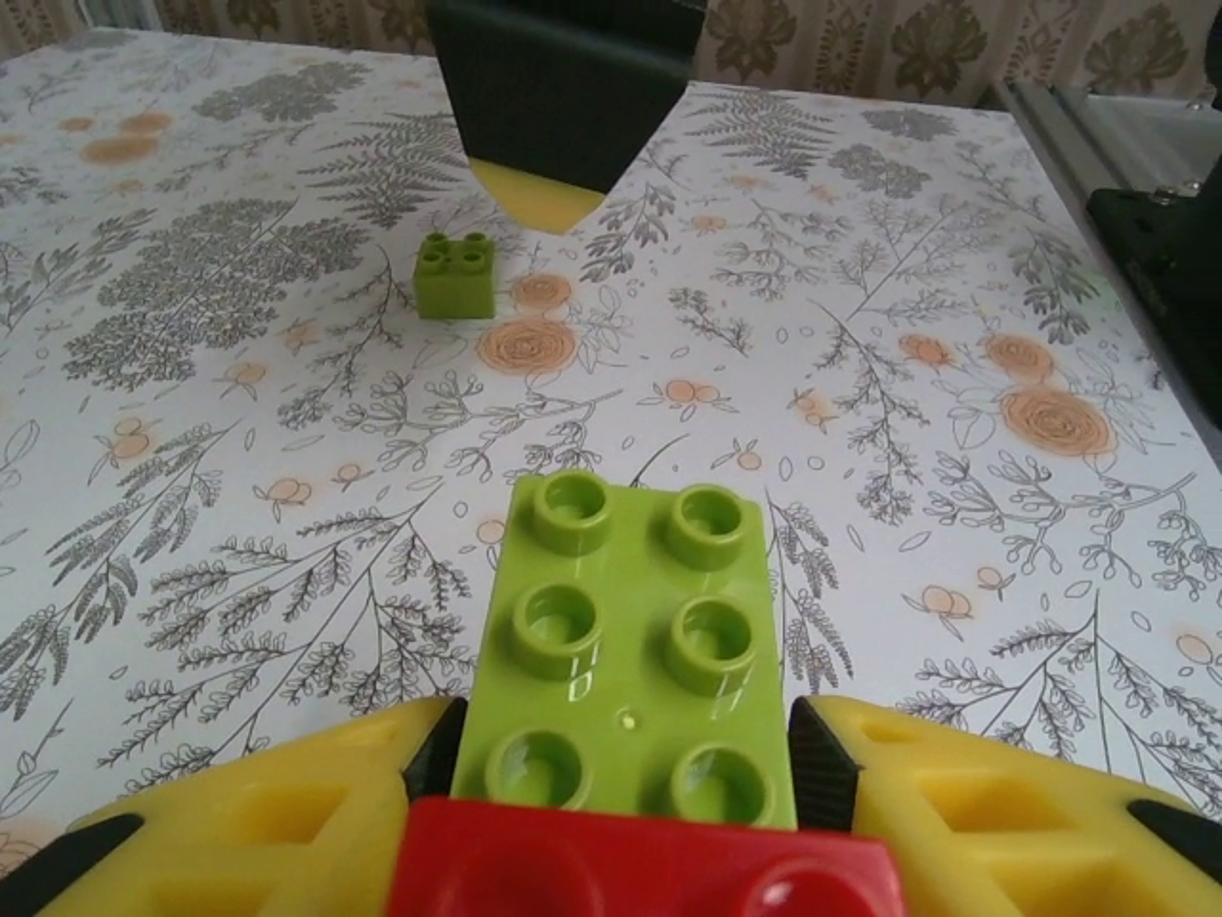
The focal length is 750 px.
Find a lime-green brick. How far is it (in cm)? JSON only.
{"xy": [625, 698], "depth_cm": 7.5}
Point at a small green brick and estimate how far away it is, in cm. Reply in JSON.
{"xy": [451, 277], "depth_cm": 29.6}
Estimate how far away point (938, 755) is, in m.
0.07
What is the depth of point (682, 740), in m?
0.07
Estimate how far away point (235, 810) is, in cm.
6.7
